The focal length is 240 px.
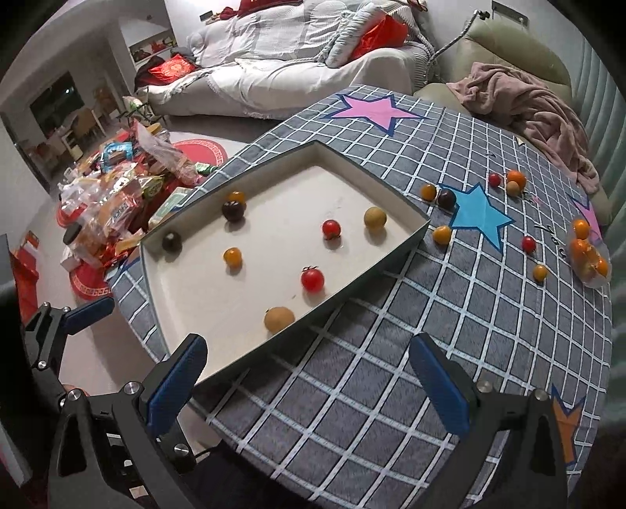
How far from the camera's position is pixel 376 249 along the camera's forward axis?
249mm

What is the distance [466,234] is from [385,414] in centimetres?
22.5

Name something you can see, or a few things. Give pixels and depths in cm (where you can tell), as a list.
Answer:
- shallow white box tray (188, 290): 24.8 cm
- pink blanket (528, 106)
- sofa (294, 59)

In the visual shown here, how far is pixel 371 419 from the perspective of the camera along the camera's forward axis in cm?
16.9

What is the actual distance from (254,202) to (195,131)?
1966mm

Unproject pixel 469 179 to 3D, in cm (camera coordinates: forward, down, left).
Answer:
(30.0, -14.0, -25.7)

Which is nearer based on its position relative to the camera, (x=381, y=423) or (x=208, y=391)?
(x=381, y=423)

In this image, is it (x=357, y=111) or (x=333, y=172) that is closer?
(x=333, y=172)

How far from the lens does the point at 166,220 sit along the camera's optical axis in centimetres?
26.9

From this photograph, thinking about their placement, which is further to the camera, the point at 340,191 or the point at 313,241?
the point at 340,191

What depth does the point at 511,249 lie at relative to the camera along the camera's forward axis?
0.231m

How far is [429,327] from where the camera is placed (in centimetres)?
20.3

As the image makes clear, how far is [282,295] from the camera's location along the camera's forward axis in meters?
0.234

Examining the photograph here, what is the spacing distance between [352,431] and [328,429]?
0.020m

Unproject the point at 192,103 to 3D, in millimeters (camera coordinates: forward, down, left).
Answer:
(1452, -1329, 926)

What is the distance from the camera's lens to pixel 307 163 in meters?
0.336

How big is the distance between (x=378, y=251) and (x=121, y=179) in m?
0.721

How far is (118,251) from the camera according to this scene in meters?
0.469
